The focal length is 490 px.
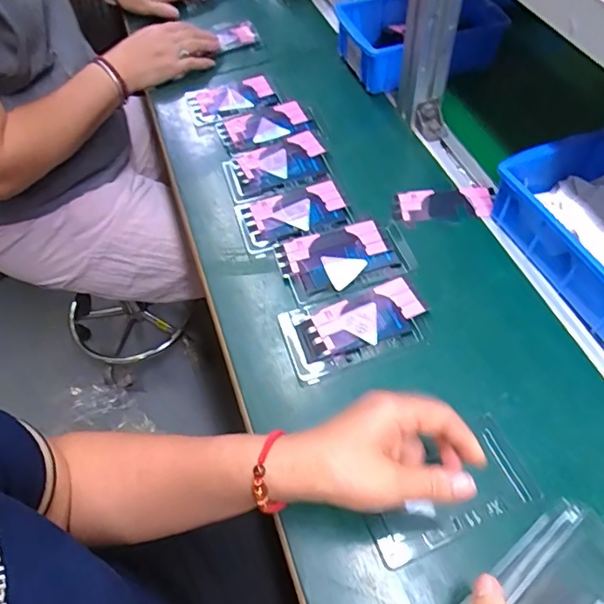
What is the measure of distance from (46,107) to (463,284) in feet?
1.809

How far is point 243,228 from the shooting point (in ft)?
1.754

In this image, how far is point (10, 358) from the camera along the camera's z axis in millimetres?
1285

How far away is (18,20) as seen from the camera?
1.920 feet

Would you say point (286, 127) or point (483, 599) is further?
point (286, 127)

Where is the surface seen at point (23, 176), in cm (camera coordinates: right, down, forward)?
(-34.1, -15.3, 60.6)

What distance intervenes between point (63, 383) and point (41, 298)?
1.048 ft

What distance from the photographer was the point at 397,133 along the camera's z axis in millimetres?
622

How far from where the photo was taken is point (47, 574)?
241mm

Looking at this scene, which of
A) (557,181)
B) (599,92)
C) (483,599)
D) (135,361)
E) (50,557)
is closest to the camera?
(50,557)

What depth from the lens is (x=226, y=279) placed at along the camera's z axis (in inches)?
20.04

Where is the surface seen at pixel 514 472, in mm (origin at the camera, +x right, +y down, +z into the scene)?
(164, 131, 381)

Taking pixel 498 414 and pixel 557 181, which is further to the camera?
pixel 557 181

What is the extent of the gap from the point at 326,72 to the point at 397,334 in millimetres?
450

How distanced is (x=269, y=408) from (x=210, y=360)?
0.814 meters

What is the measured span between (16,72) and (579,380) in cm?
74.3

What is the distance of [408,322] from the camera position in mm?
459

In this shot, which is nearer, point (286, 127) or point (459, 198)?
point (459, 198)

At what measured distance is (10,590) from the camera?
219mm

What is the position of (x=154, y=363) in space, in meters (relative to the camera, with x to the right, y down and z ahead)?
(-0.361, 0.150, 1.207)

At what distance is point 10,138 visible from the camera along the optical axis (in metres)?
0.608

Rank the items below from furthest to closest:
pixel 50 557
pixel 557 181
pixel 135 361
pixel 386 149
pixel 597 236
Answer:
1. pixel 135 361
2. pixel 386 149
3. pixel 557 181
4. pixel 597 236
5. pixel 50 557

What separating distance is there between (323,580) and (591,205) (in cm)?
42.4
